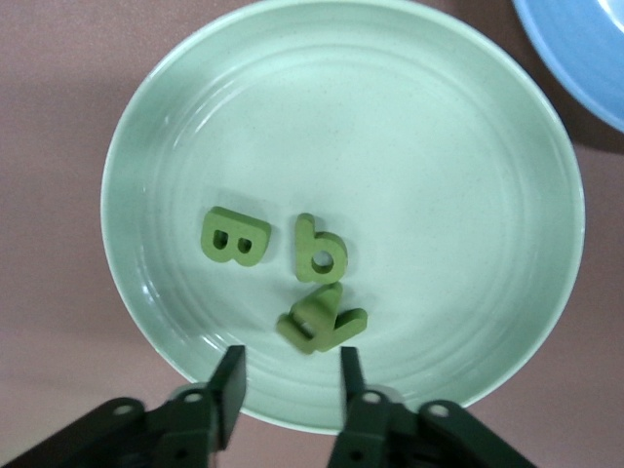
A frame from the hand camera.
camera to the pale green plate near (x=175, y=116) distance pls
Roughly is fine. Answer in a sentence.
It's about 15 centimeters away.
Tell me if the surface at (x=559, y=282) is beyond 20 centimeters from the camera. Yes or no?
No
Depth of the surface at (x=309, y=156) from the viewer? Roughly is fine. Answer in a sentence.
It's roughly 17 centimeters from the lens.
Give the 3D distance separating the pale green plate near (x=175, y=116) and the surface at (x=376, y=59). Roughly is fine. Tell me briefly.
Around 8 centimeters.
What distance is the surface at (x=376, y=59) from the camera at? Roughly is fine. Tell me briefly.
14 centimeters from the camera.
